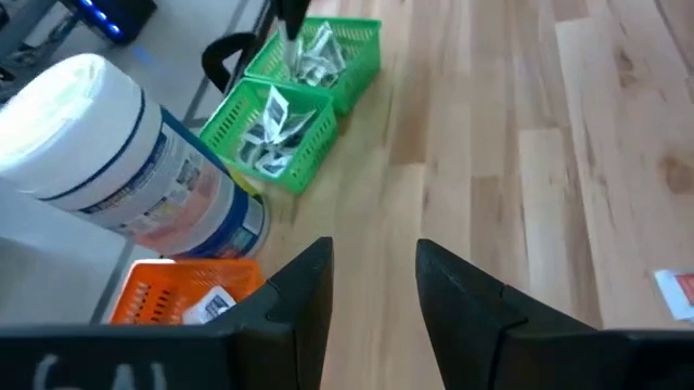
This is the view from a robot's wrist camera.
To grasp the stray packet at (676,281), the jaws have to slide right.
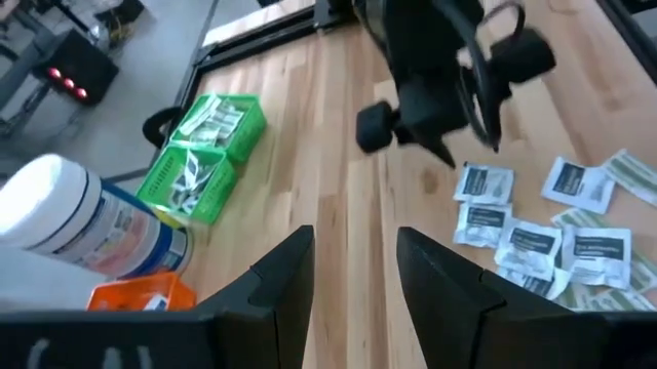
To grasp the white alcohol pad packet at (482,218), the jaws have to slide right.
